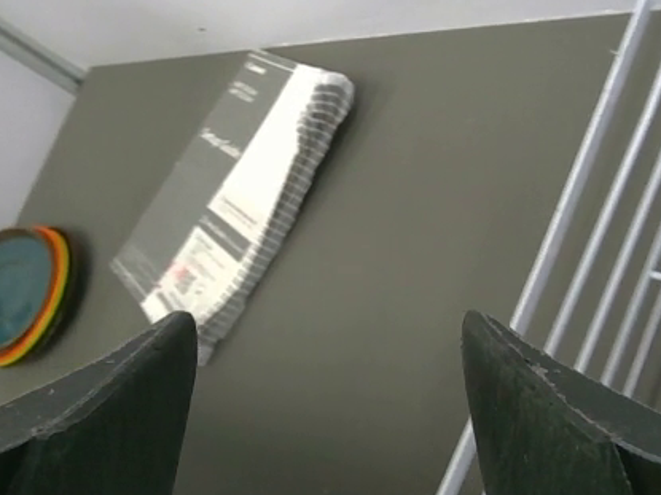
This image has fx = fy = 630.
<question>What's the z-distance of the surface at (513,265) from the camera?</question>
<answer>I'd say 37.5 cm.</answer>
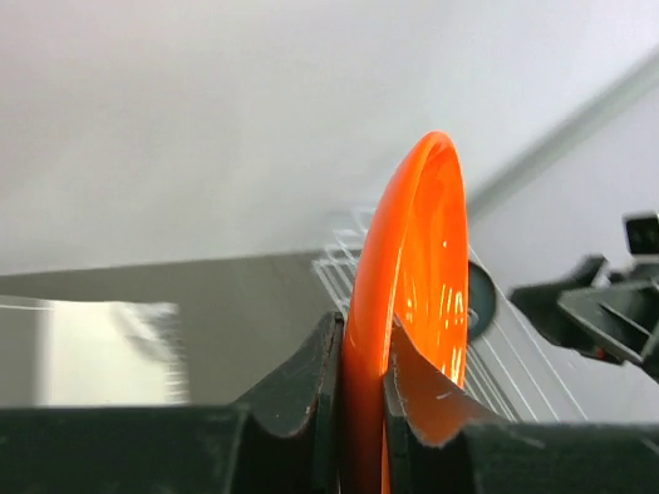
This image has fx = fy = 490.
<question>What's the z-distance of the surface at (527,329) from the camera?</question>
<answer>I'd say 86.8 cm.</answer>
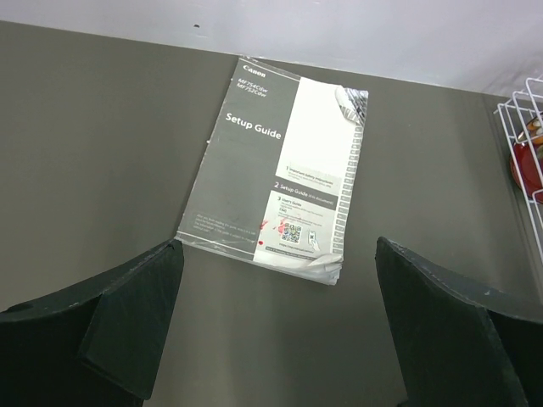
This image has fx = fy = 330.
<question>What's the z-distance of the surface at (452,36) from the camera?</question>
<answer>I'd say 44.3 cm.</answer>
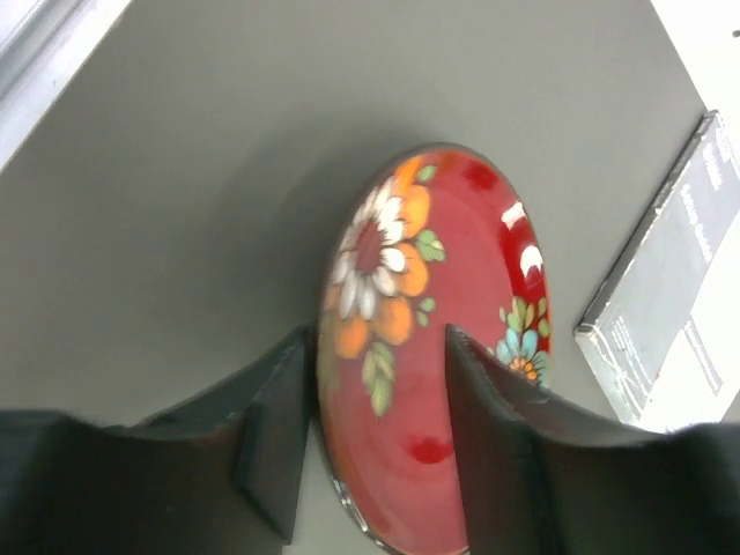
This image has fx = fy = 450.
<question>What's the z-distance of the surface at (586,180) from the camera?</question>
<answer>I'd say 27.6 cm.</answer>
